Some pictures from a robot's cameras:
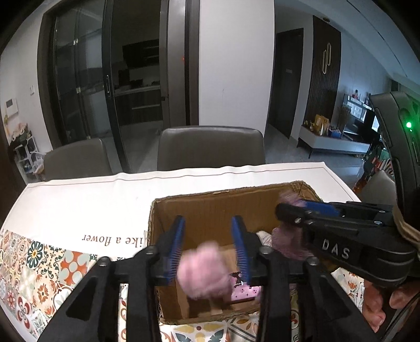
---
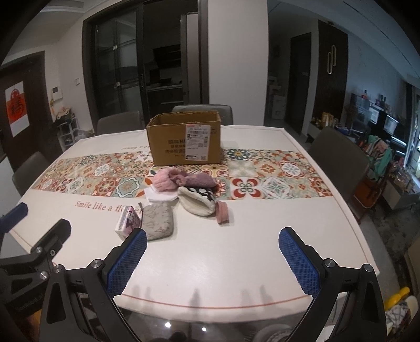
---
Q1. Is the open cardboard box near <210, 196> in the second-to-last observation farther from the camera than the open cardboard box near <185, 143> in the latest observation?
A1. no

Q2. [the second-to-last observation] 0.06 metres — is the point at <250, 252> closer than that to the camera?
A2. no

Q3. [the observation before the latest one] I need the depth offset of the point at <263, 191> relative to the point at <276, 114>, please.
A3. -2.71 metres

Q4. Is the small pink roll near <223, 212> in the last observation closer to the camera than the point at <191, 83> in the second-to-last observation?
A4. yes

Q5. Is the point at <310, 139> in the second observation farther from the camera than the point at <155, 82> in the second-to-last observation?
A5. no

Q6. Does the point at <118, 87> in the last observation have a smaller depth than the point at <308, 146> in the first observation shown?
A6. yes

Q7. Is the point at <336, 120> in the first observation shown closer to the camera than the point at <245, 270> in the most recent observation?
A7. no

